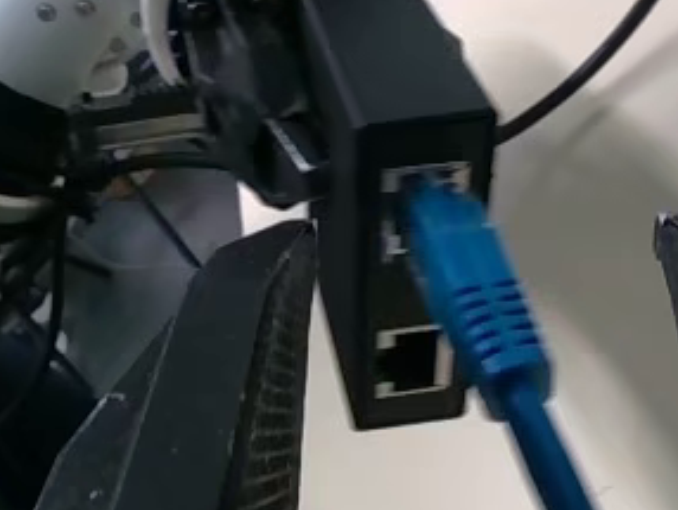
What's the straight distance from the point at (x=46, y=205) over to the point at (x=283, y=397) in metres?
0.272

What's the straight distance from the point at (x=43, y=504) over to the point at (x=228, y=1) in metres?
0.125

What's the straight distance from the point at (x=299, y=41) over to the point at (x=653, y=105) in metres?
0.183

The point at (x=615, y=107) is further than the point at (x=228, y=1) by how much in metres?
0.140

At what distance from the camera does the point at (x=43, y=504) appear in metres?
0.066

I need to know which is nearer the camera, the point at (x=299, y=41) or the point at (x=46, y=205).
point at (x=299, y=41)

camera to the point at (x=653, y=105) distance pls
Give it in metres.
0.302

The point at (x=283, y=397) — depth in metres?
0.079

